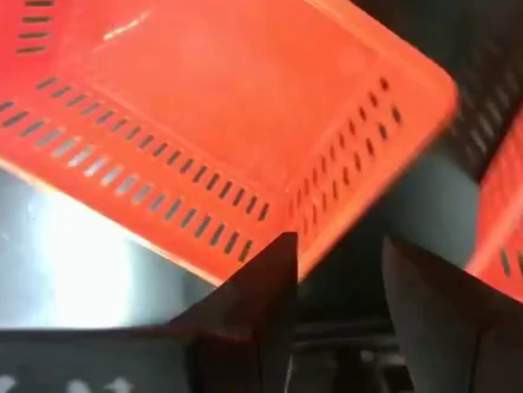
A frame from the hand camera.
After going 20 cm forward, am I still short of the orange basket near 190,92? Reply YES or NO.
NO.

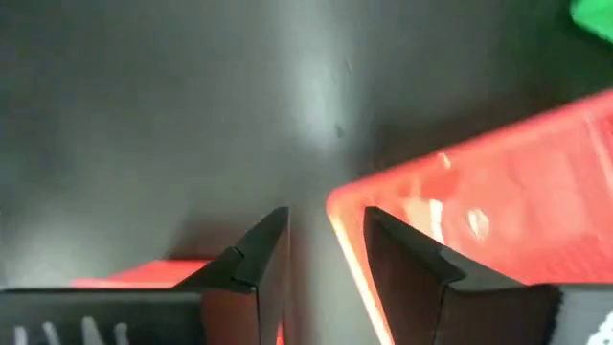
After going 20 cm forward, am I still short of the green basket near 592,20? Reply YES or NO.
NO.

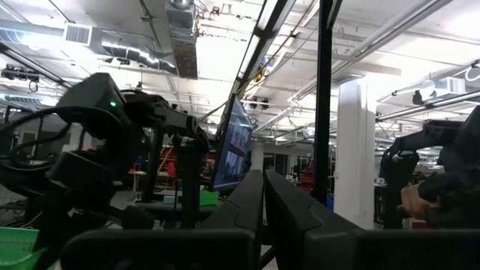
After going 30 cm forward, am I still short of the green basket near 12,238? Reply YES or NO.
NO.

